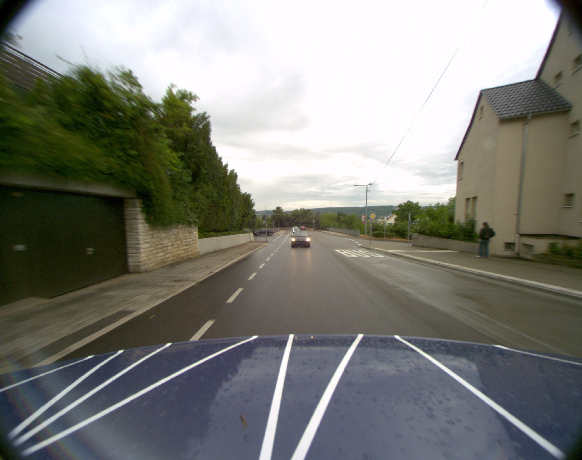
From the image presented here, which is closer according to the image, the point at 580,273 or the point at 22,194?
the point at 22,194

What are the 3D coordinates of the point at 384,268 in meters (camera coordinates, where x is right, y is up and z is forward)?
(3.98, -1.54, 8.79)

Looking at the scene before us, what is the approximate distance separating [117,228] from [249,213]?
58.1 feet

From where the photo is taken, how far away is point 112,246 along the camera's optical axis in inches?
257

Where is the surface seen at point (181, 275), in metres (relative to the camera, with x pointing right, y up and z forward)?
(-4.07, -1.58, 7.54)

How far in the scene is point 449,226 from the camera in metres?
14.8

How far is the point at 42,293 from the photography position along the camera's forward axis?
4.69m

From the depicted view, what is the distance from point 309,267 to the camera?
8855mm

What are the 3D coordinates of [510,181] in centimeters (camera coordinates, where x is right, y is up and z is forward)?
(1104, 256, 1035)

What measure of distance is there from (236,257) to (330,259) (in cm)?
522

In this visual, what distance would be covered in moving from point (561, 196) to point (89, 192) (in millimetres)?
18367

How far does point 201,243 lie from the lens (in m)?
12.1

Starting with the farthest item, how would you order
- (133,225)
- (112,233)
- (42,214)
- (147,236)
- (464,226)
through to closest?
(464,226)
(147,236)
(133,225)
(112,233)
(42,214)

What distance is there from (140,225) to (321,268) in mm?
6999

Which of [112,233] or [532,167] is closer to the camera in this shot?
[112,233]

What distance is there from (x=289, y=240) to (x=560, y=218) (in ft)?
75.3

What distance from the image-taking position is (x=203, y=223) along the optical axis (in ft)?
43.1

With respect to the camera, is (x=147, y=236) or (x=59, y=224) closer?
(x=59, y=224)

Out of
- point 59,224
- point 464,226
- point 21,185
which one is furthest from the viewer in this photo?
point 464,226

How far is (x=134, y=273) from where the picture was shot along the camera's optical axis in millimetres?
7047

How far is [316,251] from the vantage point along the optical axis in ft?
50.6

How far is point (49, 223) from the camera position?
4897mm

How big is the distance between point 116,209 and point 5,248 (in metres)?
2.84
